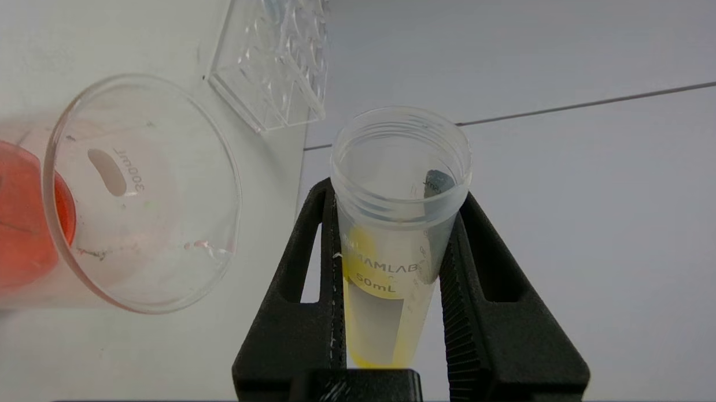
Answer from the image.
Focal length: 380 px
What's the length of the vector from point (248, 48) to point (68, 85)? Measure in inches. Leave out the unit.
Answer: 7.6
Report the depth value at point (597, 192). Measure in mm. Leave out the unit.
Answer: 348
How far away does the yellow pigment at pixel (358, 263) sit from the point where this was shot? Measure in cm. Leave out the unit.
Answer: 10.9
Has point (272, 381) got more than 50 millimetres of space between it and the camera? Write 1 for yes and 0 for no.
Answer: 1
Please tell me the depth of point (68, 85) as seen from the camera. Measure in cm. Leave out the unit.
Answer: 20.1
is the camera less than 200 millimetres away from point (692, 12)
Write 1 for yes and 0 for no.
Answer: 0
